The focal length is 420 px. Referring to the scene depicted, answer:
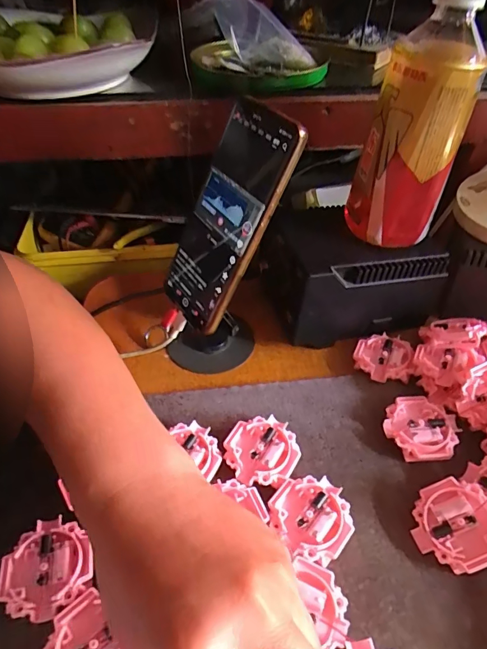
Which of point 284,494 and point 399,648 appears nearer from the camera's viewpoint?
point 399,648

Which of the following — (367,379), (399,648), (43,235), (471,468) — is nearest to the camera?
(399,648)

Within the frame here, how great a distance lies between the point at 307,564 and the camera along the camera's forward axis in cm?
25.1

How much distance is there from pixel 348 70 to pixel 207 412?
364mm

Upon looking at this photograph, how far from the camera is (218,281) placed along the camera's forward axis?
323mm

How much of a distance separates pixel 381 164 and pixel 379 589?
0.298 meters

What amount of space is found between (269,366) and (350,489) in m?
0.130

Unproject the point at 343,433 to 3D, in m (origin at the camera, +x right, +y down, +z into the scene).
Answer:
(0.079, 0.086, 0.331)

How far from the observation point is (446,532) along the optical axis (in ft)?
0.870

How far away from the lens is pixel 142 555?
17.2 cm

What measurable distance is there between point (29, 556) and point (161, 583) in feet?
0.477

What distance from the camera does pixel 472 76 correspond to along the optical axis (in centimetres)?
29.1

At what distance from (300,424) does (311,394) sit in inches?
1.28

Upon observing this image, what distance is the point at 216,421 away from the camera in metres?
0.337

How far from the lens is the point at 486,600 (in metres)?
0.249

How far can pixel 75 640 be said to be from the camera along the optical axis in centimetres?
22.6

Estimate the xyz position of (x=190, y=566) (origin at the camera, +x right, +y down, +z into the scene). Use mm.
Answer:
(-20, 94, 161)

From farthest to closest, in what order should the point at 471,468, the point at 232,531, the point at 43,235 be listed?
the point at 43,235 > the point at 471,468 > the point at 232,531

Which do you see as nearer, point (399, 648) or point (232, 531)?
point (232, 531)

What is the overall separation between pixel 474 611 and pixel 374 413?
5.47 inches

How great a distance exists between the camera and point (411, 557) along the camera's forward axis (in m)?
0.265

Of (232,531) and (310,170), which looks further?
(310,170)

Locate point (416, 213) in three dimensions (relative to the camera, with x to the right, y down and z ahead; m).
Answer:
(0.143, -0.092, 0.351)
